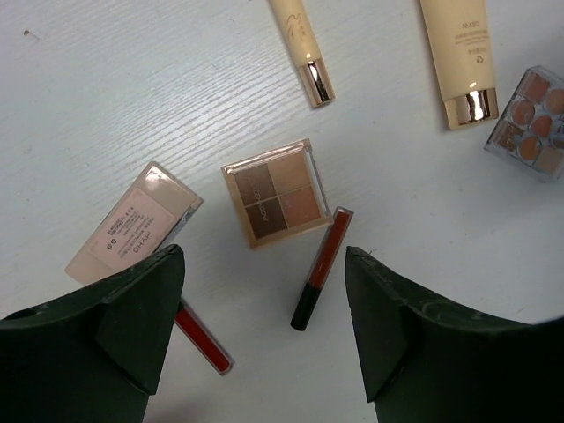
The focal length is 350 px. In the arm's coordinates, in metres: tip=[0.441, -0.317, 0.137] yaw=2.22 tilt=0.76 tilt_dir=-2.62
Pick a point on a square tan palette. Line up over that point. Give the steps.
Square tan palette: at (275, 185)
Going straight down, the gripper lands at: (251, 217)
Gap right in the picture ≈ 0.018 m
Gap up in the picture ≈ 0.024 m
Picture right, in the arm's axes = (cos(yaw), sin(yaw)) = (cos(2.22), sin(2.22)) = (-0.605, 0.797)
Picture up, in the arm's axes = (-sin(yaw), cos(yaw)) = (-0.797, -0.605)
Move = gap right · picture right + gap up · picture up = 0.018 · (-0.605, 0.797) + 0.024 · (-0.797, -0.605) = (-0.030, 0.000) m
Goal = tip + move = (0.441, -0.317) + (-0.030, 0.000) = (0.411, -0.317) m
Distance to move = √((-0.030)² + 0.000²) = 0.030 m
Lined up already (within 0.02 m)? 0.030 ≥ 0.02, so no
